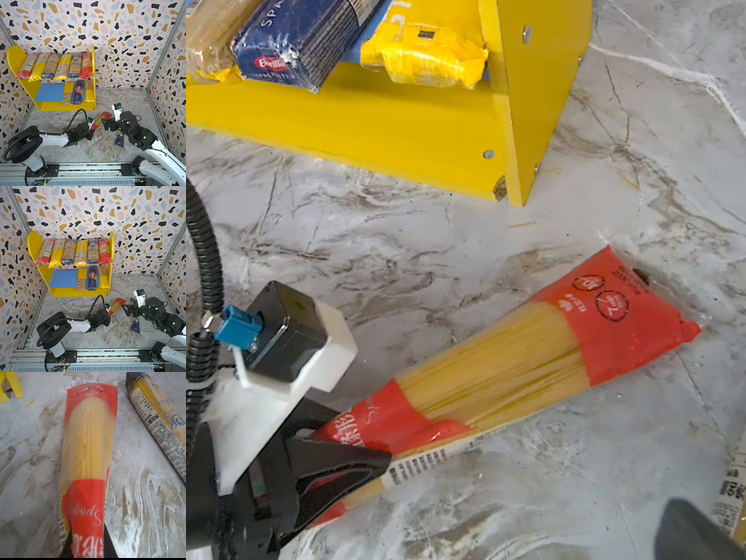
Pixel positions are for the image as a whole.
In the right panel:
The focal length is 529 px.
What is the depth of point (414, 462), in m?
0.322
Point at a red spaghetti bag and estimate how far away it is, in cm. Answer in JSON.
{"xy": [521, 364], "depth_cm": 31.9}
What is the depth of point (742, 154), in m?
0.410
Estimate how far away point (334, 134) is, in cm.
53.4
